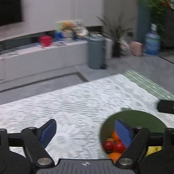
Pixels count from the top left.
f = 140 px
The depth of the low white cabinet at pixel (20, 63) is 1.55 meters.
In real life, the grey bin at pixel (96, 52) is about 0.45 meters long.
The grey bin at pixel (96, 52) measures 0.24 meters across.
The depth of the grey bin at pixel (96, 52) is 1.69 meters.
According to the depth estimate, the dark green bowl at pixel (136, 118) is 0.39 meters from the camera.
